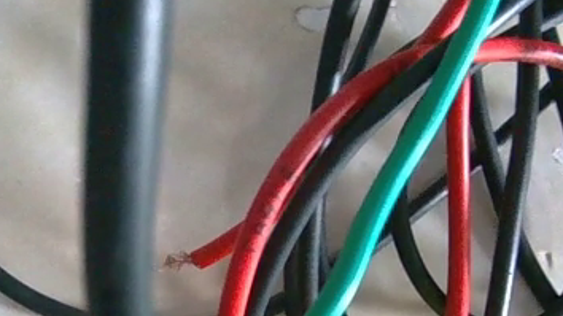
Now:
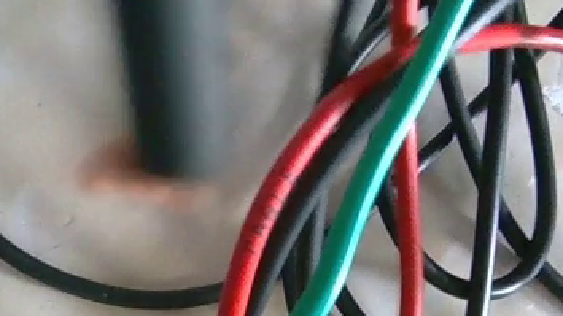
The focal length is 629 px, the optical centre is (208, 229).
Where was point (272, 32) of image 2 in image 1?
[265, 96]
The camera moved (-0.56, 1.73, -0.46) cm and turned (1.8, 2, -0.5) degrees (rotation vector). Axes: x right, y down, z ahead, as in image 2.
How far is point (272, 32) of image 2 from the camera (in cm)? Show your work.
Match in image 1: (265, 96)
Lens distortion: small
Corrected for the turn = (265, 96) rotated by (-1.8, -2, 0.5) degrees = (244, 117)
Disparity in y = 117 - 32 = 85 px
Pixels from centre = 117 - 229 = -112 px
Depth = (focal length * move down - pixels from centre * move ahead) / disparity = (629 * 1.73 - (-112) * (-0.46)) / 85 = (1088.17 - 51.52) / 85 = 1036.65 / 85 = 12.2 cm
